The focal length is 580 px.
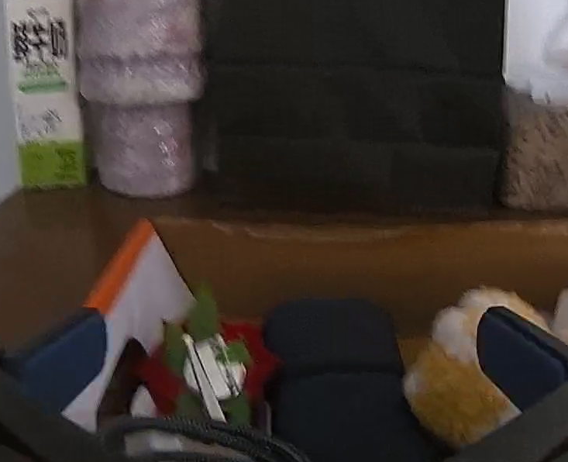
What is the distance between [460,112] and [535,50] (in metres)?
0.169

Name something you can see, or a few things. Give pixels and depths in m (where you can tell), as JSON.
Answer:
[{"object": "dark blue pouch", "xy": [335, 372], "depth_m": 0.267}, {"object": "cardboard box", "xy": [408, 244], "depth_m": 0.327}, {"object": "braided cable", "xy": [207, 438]}]

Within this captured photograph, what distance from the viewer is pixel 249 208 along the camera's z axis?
1.785ft

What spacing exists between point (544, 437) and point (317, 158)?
462 mm

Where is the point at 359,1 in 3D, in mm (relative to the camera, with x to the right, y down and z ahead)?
(65, -195, 466)

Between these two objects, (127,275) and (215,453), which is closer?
(215,453)

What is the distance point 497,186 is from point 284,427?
0.380 metres

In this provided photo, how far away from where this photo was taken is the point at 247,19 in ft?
1.588

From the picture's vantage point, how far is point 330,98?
50.1 cm

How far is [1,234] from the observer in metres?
0.474

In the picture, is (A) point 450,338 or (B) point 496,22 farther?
(B) point 496,22

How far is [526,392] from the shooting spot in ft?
0.365

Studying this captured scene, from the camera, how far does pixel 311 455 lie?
8.83 inches

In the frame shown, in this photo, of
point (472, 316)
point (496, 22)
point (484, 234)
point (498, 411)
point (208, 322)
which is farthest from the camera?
point (496, 22)

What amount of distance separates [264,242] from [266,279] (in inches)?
0.93

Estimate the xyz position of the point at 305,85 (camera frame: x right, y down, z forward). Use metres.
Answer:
(0.019, -0.128, 0.500)

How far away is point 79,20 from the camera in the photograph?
50.9cm

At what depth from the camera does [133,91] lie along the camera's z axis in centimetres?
50.5
